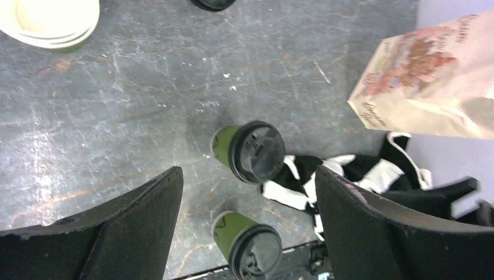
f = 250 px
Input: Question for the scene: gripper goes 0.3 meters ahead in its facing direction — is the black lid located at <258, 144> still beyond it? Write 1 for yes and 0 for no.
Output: 0
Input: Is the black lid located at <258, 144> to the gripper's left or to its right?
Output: right
